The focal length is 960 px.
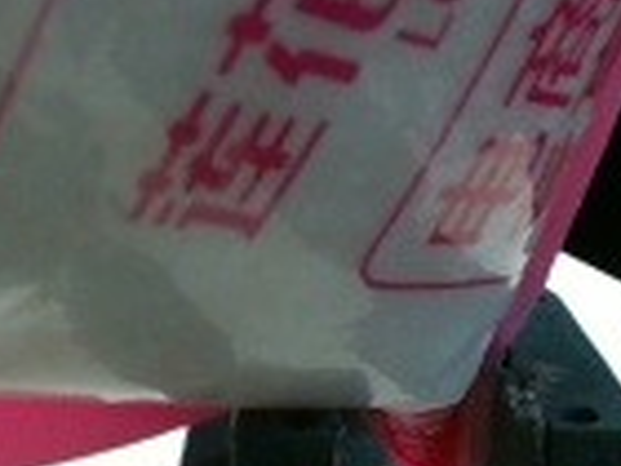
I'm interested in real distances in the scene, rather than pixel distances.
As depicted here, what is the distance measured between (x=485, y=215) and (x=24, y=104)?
0.03 m

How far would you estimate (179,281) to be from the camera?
0.06 meters

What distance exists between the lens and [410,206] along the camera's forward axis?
2.55 inches

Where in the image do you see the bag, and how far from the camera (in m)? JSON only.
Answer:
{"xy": [51, 86], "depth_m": 0.051}

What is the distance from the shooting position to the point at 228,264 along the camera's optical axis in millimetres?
64

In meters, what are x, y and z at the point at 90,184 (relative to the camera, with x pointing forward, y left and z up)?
(0.056, 0.013, 0.003)

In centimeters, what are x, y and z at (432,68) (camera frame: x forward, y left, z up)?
(5.8, -0.7, 1.0)

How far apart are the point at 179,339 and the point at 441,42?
1.08 inches

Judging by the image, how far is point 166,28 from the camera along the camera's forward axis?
0.167 feet

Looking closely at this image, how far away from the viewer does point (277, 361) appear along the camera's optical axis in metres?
0.07

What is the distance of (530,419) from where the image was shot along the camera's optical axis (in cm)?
7.5

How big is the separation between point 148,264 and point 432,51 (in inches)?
0.87

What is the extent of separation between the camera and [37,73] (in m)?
0.05

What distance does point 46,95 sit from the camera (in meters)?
0.05
